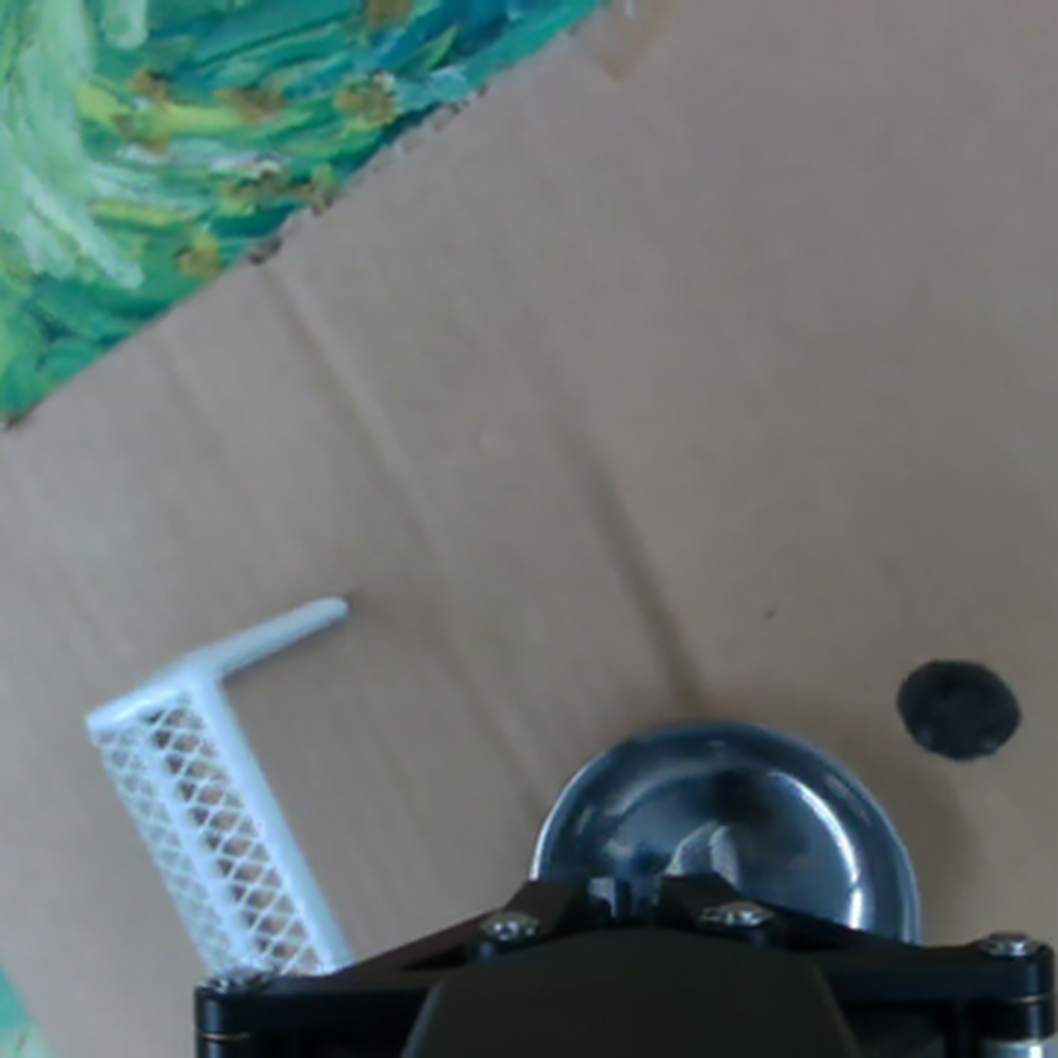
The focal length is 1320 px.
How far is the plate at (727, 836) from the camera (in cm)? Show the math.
True span ≈ 6.9 cm
Edges: (561, 795), (902, 843)
Apparent span = sqrt((902 - 561)^2 + (843 - 795)^2) = 344 px
Depth = focal length * true span / apparent span = 1320 * 6.9 / 344 = 26.5 cm
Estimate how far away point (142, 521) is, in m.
0.30
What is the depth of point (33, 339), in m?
0.31
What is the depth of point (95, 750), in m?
0.31
